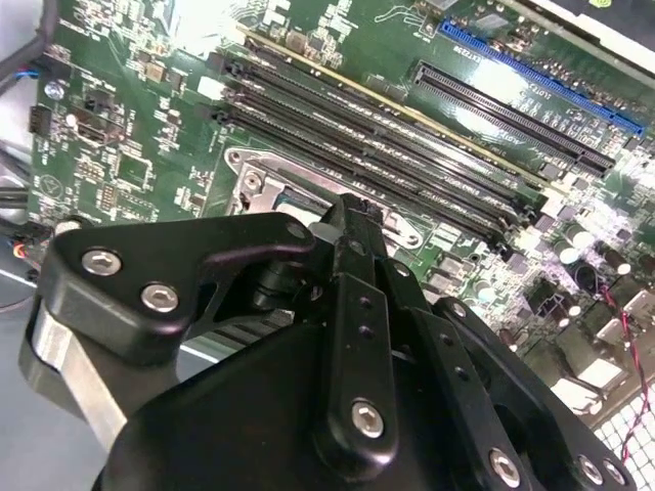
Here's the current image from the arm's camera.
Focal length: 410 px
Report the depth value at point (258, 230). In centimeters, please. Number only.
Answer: 10.1
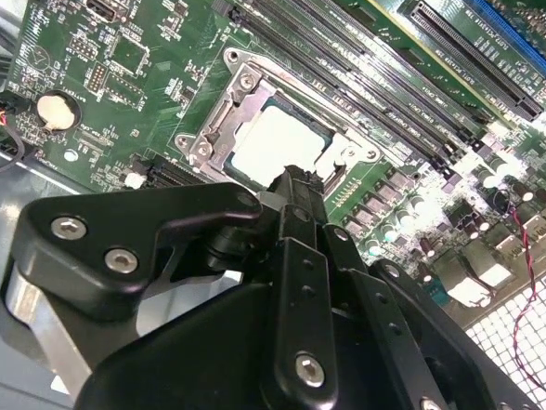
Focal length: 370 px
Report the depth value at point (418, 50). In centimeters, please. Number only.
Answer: 16.0
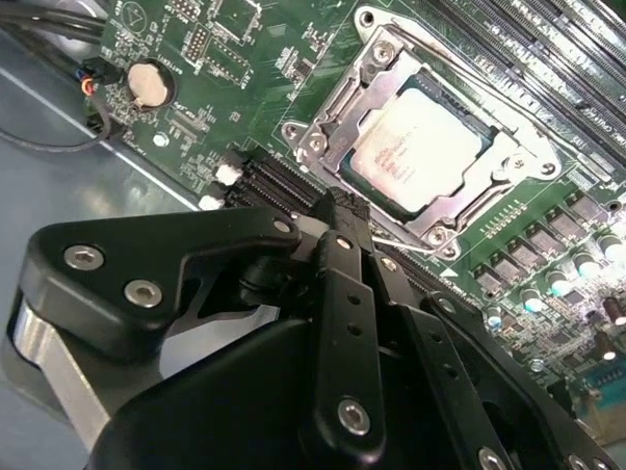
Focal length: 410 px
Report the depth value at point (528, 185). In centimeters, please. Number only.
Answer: 17.3
